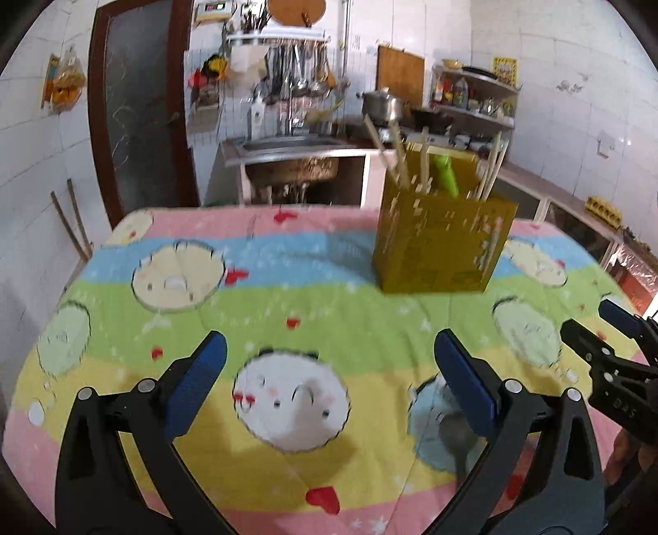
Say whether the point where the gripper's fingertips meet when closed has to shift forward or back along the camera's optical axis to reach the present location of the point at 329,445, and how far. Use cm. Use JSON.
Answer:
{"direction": "forward", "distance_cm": 2.2}

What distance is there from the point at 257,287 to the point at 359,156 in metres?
1.00

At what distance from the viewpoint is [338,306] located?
0.27m

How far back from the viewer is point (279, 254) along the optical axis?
0.34 meters

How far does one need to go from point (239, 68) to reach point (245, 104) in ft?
0.89

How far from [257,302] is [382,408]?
0.548 ft

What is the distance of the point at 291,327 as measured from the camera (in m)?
0.24

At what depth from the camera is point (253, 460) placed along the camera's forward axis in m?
0.14

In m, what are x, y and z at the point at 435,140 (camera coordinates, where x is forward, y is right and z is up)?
(1.260, 0.617, 0.705)

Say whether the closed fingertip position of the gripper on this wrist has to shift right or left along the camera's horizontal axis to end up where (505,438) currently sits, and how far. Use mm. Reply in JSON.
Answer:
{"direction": "right", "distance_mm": 47}

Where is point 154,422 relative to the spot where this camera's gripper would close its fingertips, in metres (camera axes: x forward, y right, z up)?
(-0.082, -0.049, -0.011)

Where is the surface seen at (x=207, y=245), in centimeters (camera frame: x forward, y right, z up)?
(34.7, -18.0, 2.5)

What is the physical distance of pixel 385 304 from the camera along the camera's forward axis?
277 millimetres

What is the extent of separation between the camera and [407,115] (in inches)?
56.79

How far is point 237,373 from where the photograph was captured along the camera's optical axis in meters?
0.20

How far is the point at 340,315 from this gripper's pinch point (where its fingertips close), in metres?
0.13

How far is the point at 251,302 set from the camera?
0.874 ft

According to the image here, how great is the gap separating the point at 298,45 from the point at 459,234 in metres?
1.48

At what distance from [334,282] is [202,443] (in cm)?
22.2

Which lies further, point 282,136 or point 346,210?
point 282,136

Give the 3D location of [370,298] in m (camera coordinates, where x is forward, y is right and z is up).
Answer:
(0.283, 0.047, -0.041)

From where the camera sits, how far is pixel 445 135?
4.521 feet

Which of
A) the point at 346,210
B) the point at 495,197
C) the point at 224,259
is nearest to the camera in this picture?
the point at 495,197

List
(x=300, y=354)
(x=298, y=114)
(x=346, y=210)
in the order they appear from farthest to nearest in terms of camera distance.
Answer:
1. (x=298, y=114)
2. (x=346, y=210)
3. (x=300, y=354)

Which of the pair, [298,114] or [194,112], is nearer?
[194,112]

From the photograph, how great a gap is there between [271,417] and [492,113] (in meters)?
2.19

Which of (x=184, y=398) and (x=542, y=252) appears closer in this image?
(x=184, y=398)
